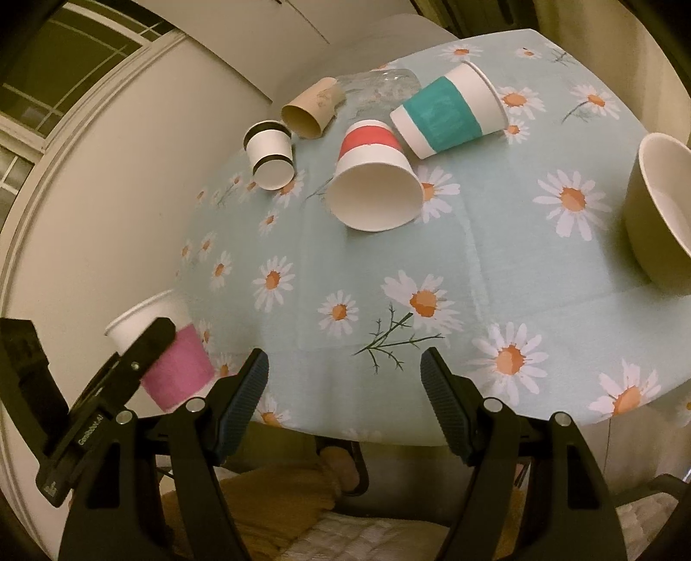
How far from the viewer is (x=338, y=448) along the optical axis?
548 millimetres

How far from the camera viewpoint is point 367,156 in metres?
0.169

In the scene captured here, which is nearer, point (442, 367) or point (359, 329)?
point (442, 367)

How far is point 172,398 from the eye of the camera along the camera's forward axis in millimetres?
141

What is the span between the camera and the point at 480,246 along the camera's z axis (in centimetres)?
17.4

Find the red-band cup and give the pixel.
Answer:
[374,172]

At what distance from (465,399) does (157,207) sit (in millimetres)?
986

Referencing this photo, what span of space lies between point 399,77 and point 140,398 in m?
0.922

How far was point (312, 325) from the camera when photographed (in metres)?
0.238

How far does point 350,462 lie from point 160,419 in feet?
1.980

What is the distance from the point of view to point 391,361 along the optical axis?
18.7cm

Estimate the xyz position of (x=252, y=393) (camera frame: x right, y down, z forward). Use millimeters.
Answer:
(-36, 42, 95)

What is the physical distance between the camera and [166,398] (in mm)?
139

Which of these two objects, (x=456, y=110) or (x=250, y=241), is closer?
(x=456, y=110)

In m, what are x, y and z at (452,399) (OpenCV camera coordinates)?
(0.038, 0.039, 0.080)

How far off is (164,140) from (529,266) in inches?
45.40

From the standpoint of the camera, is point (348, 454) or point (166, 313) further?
point (348, 454)

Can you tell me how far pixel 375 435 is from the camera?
176 millimetres
